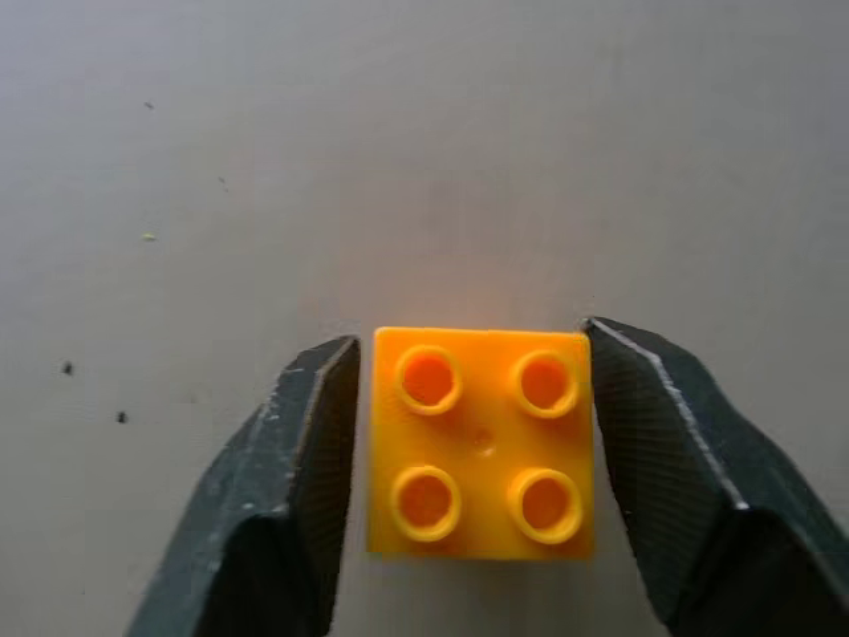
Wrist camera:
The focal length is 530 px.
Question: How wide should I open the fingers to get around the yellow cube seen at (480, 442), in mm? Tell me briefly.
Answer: To fit around the yellow cube seen at (480, 442), the fingers should spread 36 millimetres.

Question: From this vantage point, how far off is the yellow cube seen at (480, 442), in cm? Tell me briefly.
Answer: The distance from the camera to the yellow cube seen at (480, 442) is 8.5 centimetres.

